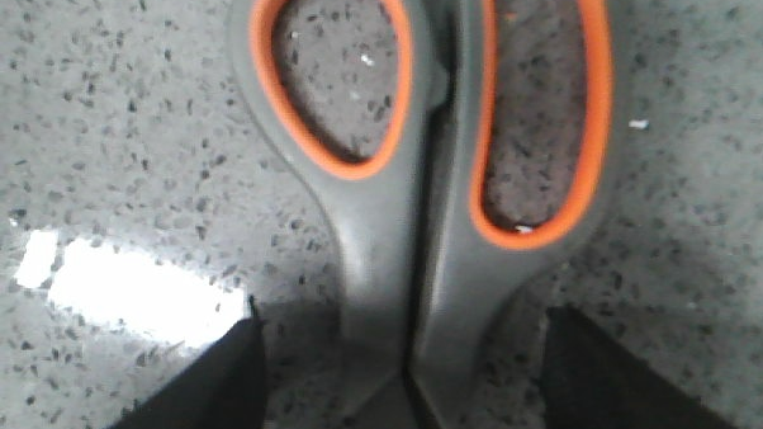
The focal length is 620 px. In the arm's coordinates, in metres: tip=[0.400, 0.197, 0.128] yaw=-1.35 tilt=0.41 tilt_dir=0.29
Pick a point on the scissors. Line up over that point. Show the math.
Scissors: at (421, 298)
Spot straight below the gripper: (414, 358)
Gap right in the image ≈ 0.001 m
Gap up in the image ≈ 0.011 m
Image right, in the arm's axes = (cos(yaw), sin(yaw)) = (cos(-1.35), sin(-1.35)) = (0.219, -0.976)
Image up, in the arm's axes = (-sin(yaw), cos(yaw)) = (0.976, 0.219)
Move = gap right × image right + gap up × image up = 0.001 × (0.219, -0.976) + 0.011 × (0.976, 0.219) = (0.011, 0.001) m
Target = tip + move = (0.400, 0.197) + (0.011, 0.001) = (0.411, 0.198) m
Distance to move = √(0.011² + 0.001²) = 0.011 m
Lined up already (within 0.02 m)? 0.011 < 0.02, so yes
